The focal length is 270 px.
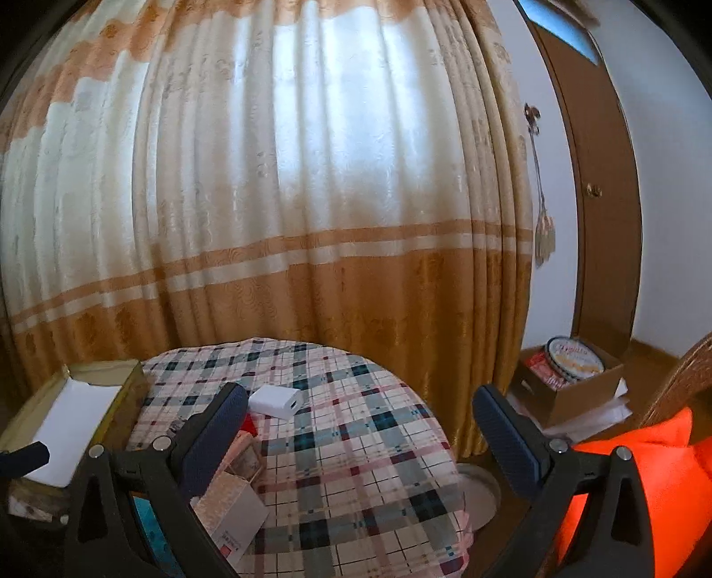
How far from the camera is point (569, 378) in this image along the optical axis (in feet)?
2.059

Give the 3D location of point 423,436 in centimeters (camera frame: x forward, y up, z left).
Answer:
(22.6, -11.9, -5.9)

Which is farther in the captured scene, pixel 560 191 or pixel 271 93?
pixel 560 191

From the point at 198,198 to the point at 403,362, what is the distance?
24.67 inches

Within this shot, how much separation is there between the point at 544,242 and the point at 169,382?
1.085 metres

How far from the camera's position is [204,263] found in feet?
1.599

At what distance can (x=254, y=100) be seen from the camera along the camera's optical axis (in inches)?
15.92

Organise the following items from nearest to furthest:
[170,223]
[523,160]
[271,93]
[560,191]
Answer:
[271,93], [170,223], [523,160], [560,191]

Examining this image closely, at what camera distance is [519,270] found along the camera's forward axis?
2.015ft

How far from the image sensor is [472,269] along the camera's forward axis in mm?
592

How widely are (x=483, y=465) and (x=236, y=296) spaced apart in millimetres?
874

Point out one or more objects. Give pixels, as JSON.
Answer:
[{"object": "box", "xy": [231, 540]}]

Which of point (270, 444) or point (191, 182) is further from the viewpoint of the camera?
point (191, 182)

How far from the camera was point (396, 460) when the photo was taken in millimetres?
202

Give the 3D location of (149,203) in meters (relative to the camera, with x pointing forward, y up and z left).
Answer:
(0.441, 0.228, 0.465)

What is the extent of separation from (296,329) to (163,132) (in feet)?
1.818

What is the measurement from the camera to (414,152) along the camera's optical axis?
0.585 meters

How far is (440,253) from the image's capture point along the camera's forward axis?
65.9 centimetres
